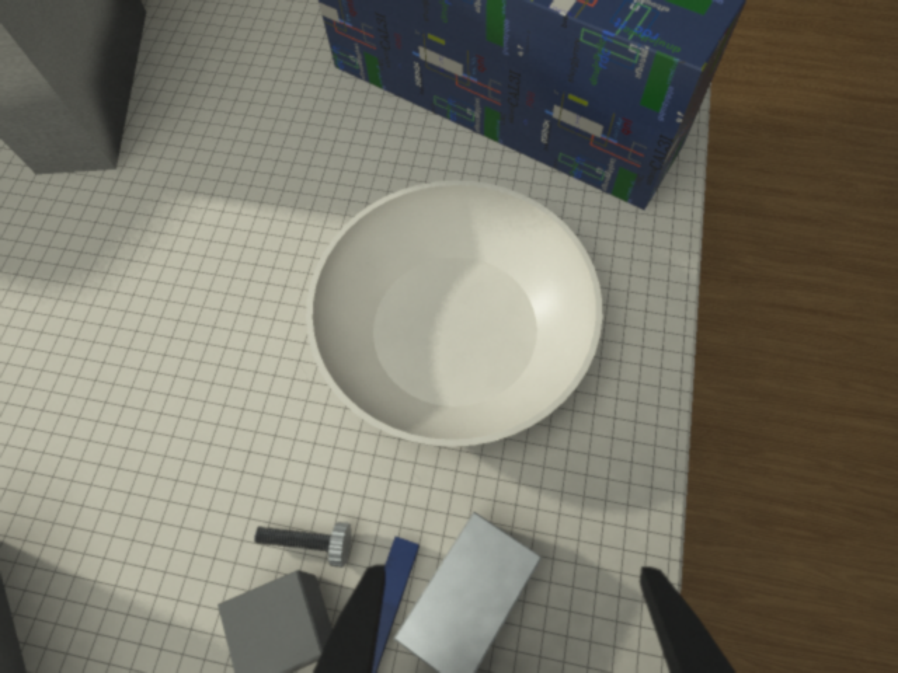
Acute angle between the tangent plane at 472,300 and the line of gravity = 90 deg
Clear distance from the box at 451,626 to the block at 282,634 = 2.6 cm
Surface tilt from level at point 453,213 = 51 deg
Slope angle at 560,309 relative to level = 43 deg
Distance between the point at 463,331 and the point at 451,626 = 13.8 cm
